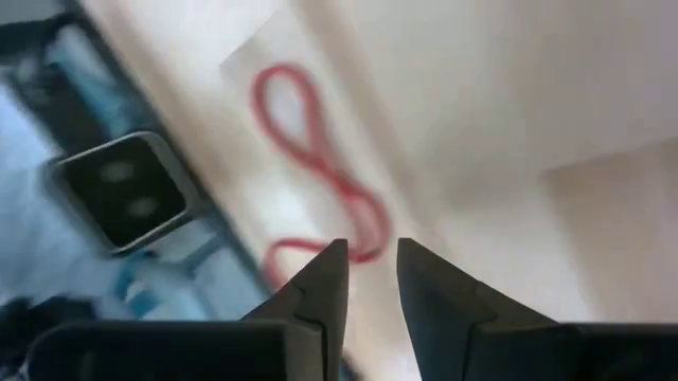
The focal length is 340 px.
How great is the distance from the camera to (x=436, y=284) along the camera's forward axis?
0.243 ft

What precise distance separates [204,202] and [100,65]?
0.272ft

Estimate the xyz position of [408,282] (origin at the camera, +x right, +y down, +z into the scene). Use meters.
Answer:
(0.018, 0.024, 0.093)

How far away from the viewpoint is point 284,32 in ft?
0.368

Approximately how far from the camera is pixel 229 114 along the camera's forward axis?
0.475 feet

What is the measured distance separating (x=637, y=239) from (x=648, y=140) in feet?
0.093

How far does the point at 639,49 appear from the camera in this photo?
0.236ft

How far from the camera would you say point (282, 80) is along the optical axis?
0.400 ft

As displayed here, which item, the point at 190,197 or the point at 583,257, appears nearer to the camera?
the point at 583,257

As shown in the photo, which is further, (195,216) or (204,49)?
(195,216)

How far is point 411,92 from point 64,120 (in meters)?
0.145

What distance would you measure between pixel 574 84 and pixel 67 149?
177 millimetres

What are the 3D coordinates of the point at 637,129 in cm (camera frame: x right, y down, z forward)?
(6.9, -1.5, 7.9)

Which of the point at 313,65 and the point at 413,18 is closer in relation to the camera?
the point at 413,18

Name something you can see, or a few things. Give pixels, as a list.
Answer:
- red rubber band (319, 159)

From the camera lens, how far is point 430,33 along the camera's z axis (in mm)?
90

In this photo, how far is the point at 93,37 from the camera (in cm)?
16.2

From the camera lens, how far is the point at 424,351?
0.082 m
